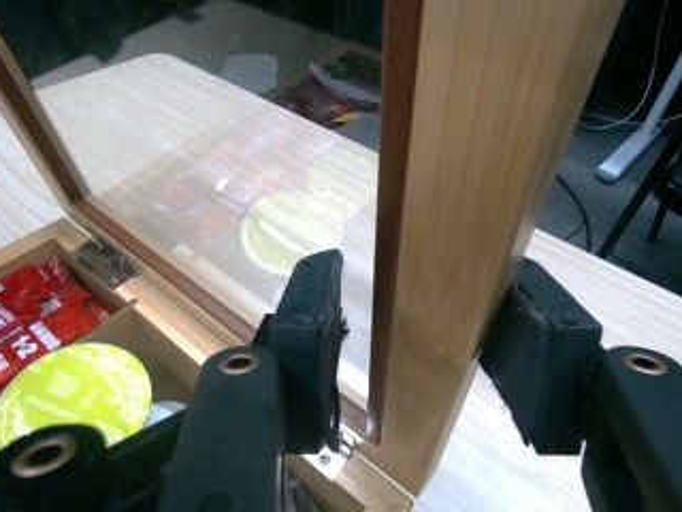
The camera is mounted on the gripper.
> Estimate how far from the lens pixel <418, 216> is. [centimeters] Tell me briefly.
Pixel <418, 216> has a depth from the camera of 7.4 centimeters.
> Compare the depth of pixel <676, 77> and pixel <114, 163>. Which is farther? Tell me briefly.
Between pixel <676, 77> and pixel <114, 163>, the greater distance from the camera belongs to pixel <676, 77>.
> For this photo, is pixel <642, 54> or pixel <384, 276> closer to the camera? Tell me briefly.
Of pixel <642, 54> and pixel <384, 276>, the camera is closer to pixel <384, 276>.
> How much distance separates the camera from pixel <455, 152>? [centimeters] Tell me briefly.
Along the camera's viewing axis, pixel <455, 152> is 6.5 centimeters out.
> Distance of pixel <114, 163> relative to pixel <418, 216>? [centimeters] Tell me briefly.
The distance from pixel <418, 216> to pixel <114, 163> is 18.7 centimeters.
